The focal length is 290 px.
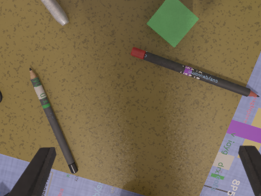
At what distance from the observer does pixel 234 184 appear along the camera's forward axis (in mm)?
292

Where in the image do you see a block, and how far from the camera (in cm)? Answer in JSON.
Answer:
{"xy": [172, 20], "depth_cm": 22.7}

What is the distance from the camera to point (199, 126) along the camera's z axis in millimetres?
278

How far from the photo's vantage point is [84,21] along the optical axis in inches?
10.19

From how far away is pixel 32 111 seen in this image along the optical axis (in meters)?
0.282

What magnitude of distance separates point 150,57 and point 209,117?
8.3 centimetres

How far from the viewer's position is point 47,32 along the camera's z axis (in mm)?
263

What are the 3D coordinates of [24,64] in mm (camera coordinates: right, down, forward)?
(-98, -31, 271)

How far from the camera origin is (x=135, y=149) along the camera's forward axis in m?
0.287

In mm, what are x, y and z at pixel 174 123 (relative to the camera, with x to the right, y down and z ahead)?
(43, 25, 279)

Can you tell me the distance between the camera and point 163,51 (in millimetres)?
262

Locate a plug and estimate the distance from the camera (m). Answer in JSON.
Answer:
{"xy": [51, 4], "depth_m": 0.246}

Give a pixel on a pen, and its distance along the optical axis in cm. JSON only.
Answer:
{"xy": [192, 73], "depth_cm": 25.8}

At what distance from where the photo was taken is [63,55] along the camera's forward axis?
0.876 ft
